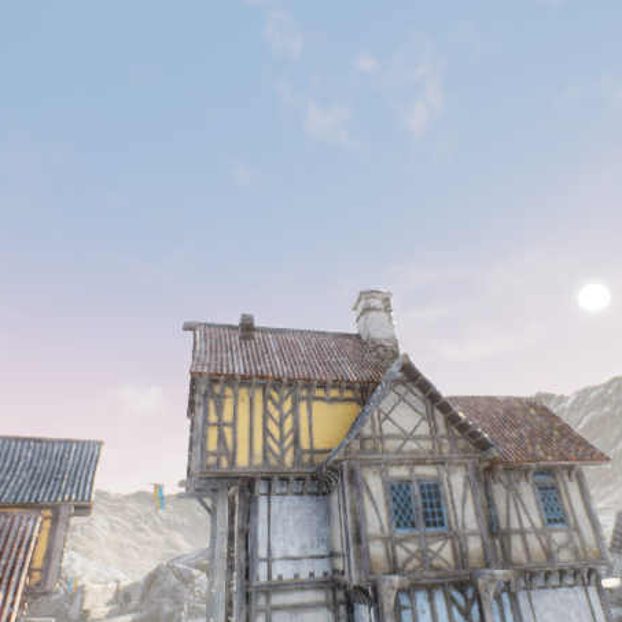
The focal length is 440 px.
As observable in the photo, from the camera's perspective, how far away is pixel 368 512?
11672 mm

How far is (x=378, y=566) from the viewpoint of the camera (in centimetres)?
1105

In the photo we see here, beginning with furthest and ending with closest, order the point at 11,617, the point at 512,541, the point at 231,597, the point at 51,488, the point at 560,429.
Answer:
1. the point at 51,488
2. the point at 560,429
3. the point at 231,597
4. the point at 512,541
5. the point at 11,617

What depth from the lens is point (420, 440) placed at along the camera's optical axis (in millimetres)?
13025

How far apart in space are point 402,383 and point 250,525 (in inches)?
249

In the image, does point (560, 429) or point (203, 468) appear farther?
point (560, 429)

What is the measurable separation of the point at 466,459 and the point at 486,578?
3169 mm

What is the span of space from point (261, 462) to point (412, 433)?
15.4ft

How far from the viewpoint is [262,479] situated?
13.6 m

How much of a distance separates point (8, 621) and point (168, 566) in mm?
46705

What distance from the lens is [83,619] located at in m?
39.8

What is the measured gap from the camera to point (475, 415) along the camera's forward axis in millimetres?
16503

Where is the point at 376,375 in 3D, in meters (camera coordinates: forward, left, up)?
(15.75, -2.37, -2.47)

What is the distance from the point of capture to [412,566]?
1121 centimetres

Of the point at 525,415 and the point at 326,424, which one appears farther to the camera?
the point at 525,415

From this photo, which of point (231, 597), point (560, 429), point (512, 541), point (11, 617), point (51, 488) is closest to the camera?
point (11, 617)

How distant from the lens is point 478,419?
16.3 meters

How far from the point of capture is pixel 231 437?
528 inches

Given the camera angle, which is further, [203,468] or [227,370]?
[227,370]

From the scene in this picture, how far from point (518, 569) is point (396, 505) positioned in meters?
4.48

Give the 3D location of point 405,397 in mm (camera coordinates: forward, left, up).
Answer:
(13640, -2958, -2832)

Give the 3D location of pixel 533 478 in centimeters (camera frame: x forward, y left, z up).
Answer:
(1428, -731, -564)

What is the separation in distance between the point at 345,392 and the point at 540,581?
829cm
